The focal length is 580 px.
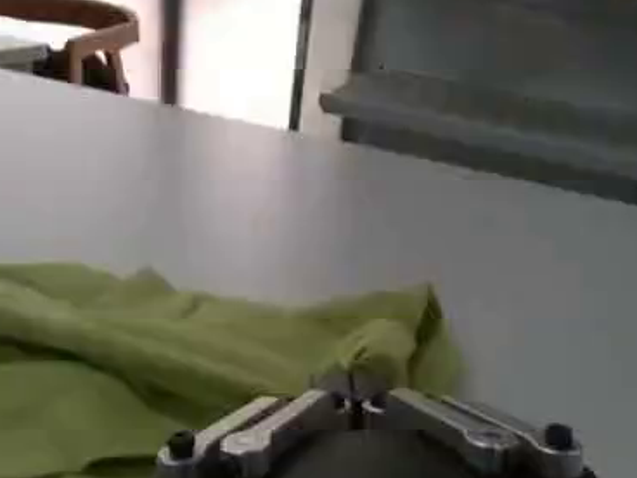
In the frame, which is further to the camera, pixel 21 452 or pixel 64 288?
pixel 64 288

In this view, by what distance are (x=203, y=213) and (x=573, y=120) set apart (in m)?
1.069

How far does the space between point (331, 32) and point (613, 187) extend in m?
0.878

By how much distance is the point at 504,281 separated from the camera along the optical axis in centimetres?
38.8

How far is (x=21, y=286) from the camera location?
31.3 centimetres

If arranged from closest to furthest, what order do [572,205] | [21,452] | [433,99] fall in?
1. [21,452]
2. [572,205]
3. [433,99]

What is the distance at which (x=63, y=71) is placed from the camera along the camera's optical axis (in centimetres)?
151.5

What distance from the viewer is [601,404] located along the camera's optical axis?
28.0 cm

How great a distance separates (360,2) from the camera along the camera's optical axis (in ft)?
4.900

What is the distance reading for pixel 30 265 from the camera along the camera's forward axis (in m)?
0.328

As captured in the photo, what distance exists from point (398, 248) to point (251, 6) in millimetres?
1582

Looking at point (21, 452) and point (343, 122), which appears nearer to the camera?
point (21, 452)

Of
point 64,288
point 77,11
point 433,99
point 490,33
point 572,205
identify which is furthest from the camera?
point 77,11

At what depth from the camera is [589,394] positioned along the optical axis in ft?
0.939

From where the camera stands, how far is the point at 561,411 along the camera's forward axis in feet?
0.892

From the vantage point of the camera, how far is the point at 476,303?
35.6 centimetres

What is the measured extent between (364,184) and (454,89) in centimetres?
94.8

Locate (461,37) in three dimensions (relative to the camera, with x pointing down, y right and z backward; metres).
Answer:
(-0.499, 0.356, -1.429)

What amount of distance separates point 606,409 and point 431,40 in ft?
4.346

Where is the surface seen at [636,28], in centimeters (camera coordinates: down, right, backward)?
(-48.0, 72.8, -129.7)

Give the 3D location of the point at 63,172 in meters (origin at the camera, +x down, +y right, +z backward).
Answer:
(-0.053, -0.203, -0.464)

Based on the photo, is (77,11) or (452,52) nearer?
(452,52)

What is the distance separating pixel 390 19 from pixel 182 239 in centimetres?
125.0
